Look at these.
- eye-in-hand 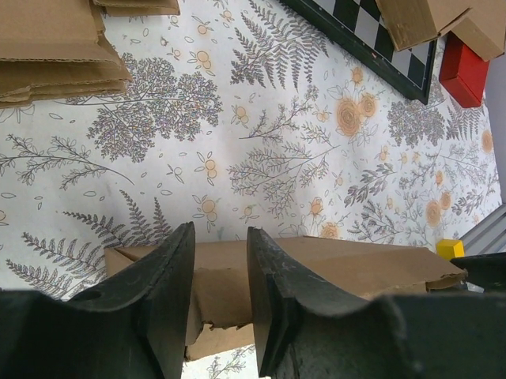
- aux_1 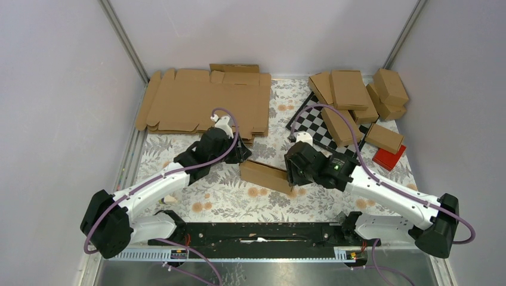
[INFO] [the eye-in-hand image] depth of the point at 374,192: 44cm
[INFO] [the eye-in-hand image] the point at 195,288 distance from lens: 14cm
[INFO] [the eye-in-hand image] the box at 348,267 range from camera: 21cm
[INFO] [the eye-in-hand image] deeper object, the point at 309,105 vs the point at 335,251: the point at 309,105
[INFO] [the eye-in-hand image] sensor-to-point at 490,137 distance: 63cm
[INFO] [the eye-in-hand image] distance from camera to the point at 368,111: 43cm
